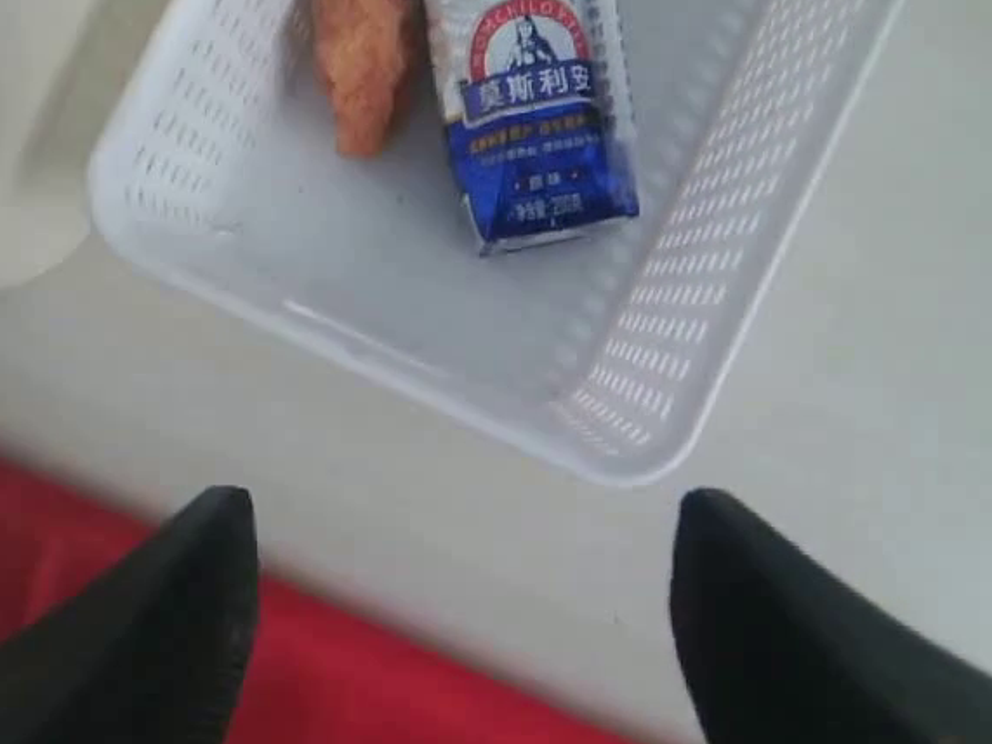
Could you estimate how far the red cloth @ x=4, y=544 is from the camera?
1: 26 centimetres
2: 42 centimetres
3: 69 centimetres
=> 1
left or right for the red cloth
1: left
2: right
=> 1
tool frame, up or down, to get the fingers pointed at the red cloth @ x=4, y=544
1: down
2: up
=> 1
